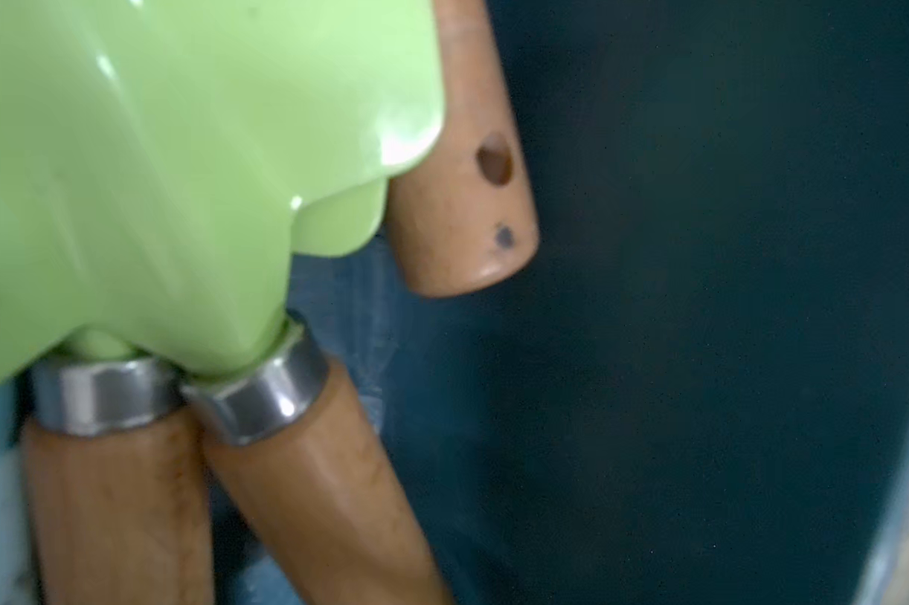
Compared with the jaws, the wooden handle at (120, 487) is off to the left.
Pointing the TCP at the wooden handle at (120, 487) means moving it in the image up.
The range from the camera to the wooden handle at (120, 487) is 2.4 inches.
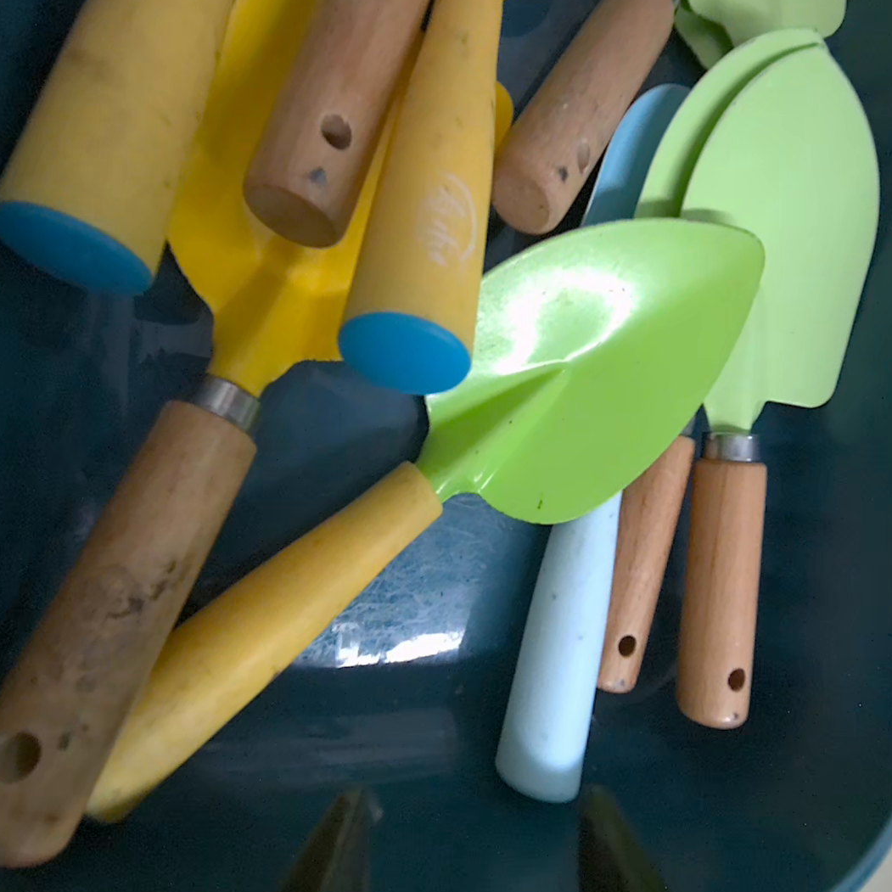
Compared with the jaws, the wooden handle at (7, 811) is off to the left.
Pointing the TCP at the wooden handle at (7, 811) means moving it in the image down.
The range from the camera to the wooden handle at (7, 811) is 4.0 inches.
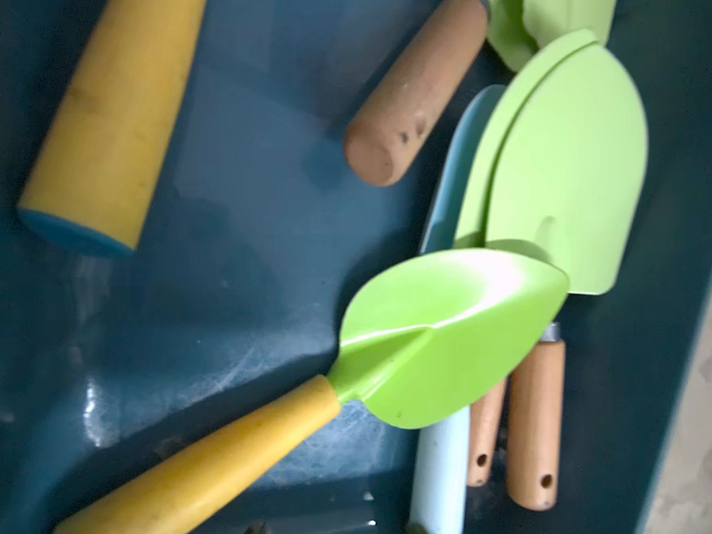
Compared with the jaws, the shovel at (452, 314) is off to the right.
Pointing the TCP at the shovel at (452, 314) means moving it in the image up.
The range from the camera to the shovel at (452, 314) is 6.2 inches.
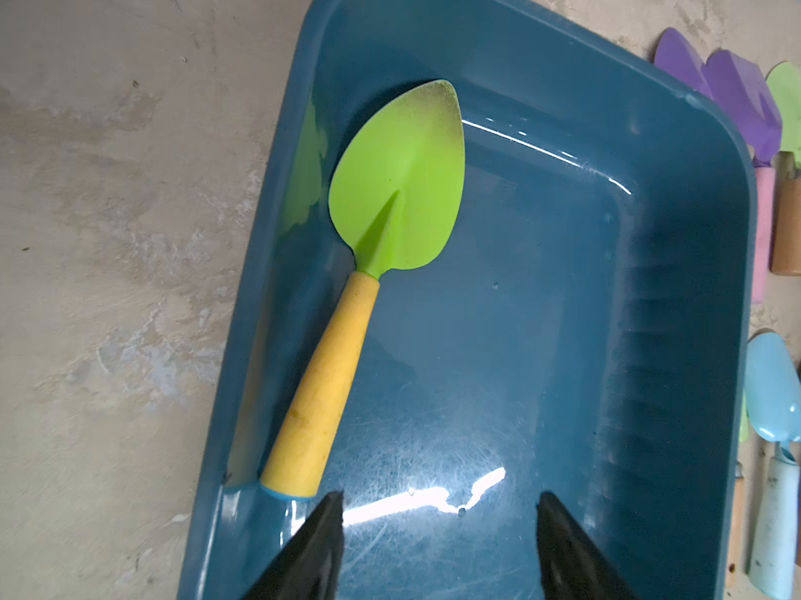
Compared with the jaws, the shovel at (398, 176) is off to the left.
Pointing the TCP at the shovel at (398, 176) means moving it in the image up.
The range from the camera to the shovel at (398, 176) is 7.2 inches.
